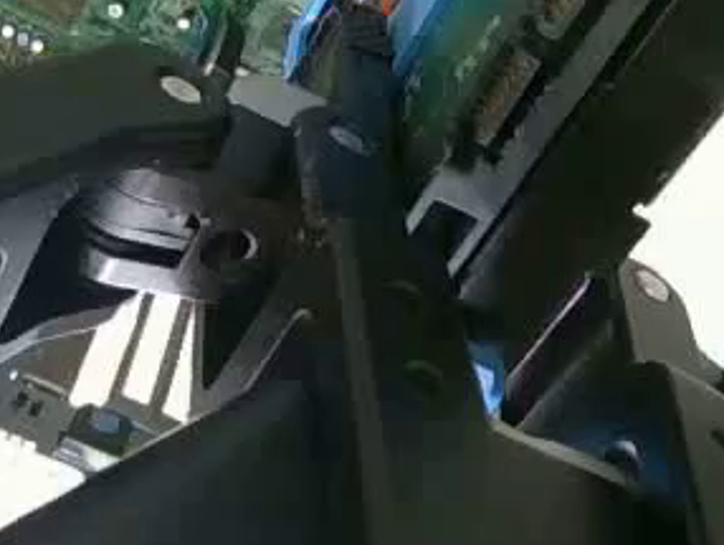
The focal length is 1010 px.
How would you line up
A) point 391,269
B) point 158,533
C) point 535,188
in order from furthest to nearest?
point 535,188 > point 391,269 > point 158,533

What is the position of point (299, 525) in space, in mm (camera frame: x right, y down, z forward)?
(-4, 18, 73)

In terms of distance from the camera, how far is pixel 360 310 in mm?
86

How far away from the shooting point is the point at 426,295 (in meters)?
0.092

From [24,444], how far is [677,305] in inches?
14.05

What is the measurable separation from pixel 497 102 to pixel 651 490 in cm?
5.0

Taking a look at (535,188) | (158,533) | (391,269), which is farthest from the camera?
(535,188)

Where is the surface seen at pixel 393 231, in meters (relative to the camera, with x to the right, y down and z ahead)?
(0.003, -0.004, 0.100)

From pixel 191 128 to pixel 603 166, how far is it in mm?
48

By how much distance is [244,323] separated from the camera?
113 mm

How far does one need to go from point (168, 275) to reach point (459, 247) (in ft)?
0.121

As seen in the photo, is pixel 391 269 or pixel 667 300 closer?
pixel 391 269

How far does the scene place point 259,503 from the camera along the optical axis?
2.87 inches

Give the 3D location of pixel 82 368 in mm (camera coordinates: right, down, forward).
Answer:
(-130, 44, 475)

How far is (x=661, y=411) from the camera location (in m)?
0.096

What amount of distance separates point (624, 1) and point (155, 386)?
40.9 cm

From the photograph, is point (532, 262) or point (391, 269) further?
point (532, 262)

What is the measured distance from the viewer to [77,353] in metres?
0.477

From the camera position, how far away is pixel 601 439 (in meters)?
0.107

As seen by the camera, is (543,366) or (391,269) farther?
(543,366)

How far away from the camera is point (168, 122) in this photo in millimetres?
105

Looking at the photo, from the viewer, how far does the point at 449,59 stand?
0.133 metres

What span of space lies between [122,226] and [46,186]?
20 mm
